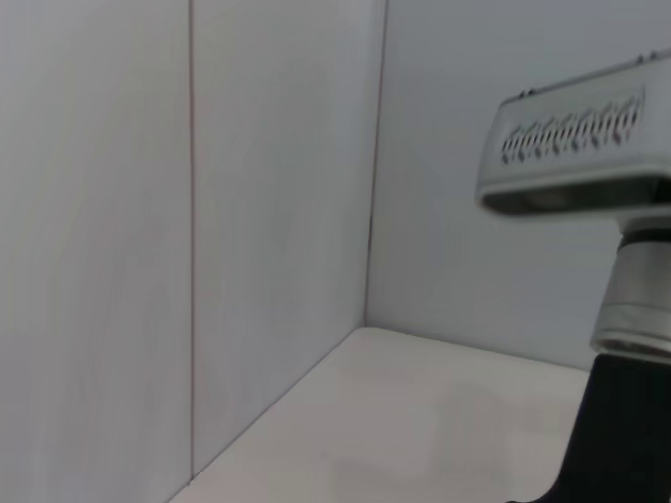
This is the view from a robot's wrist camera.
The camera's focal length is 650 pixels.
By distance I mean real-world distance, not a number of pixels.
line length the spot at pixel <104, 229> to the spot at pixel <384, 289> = 511 mm
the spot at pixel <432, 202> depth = 772 mm
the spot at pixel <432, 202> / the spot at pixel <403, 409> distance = 251 mm
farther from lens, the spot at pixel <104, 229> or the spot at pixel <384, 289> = the spot at pixel <384, 289>
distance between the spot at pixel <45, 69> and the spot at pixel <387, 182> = 517 mm
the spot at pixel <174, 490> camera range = 503 mm
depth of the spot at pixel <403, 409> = 651 mm
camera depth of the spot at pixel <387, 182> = 782 mm
